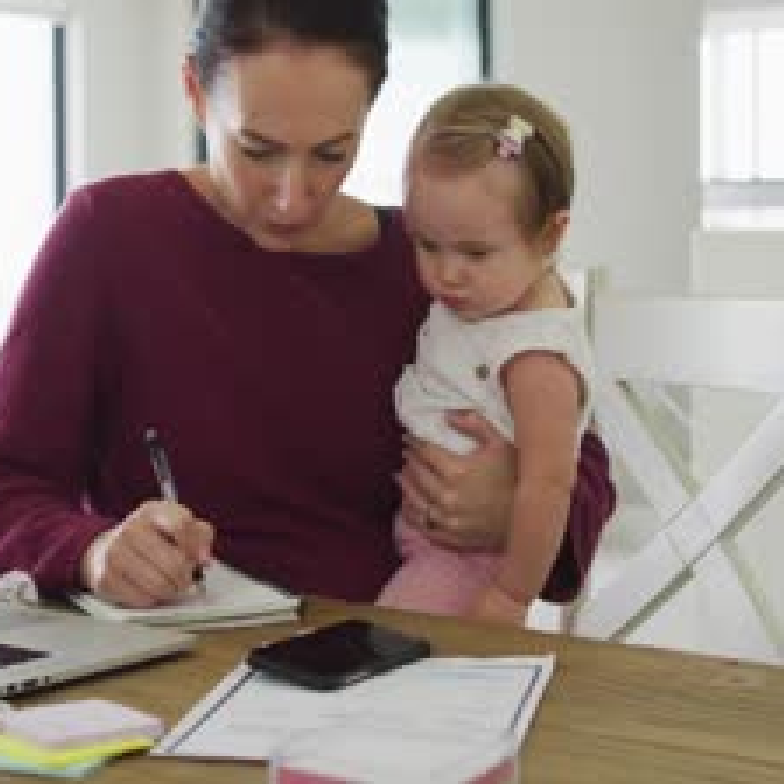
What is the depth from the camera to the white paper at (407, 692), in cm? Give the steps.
Opposite edges: (182, 715), (540, 705)
Physical size across the view ~ 19.9 cm
Size in pixels = sqrt((540 - 182)**2 + (715 - 705)**2) = 358 px
Focal length ~ 1750 px
Distance = focal length * physical size / size in pixels = 1750 * 19.9 / 358 = 97.3 cm
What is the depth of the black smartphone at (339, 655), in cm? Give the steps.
Opposite edges: (247, 662), (430, 644)
Physical size across the view ~ 11.0 cm
Size in pixels = sqrt((430 - 247)**2 + (662 - 644)**2) = 184 px
Distance = focal length * physical size / size in pixels = 1750 * 11.0 / 184 = 104.6 cm
